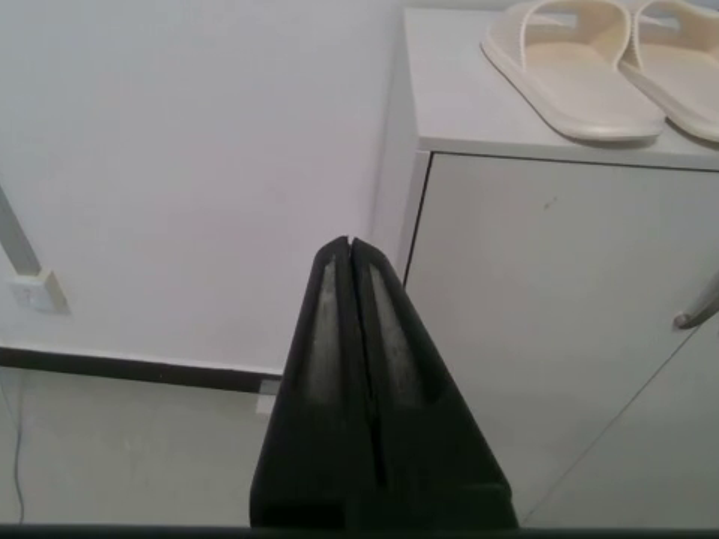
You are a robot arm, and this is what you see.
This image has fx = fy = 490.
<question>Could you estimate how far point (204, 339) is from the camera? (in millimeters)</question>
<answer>Around 679 millimeters.</answer>
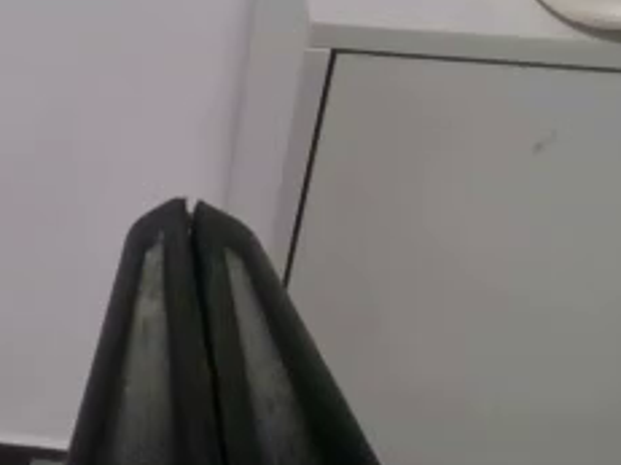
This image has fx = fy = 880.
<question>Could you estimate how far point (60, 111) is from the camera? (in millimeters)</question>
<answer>Around 490 millimeters.</answer>
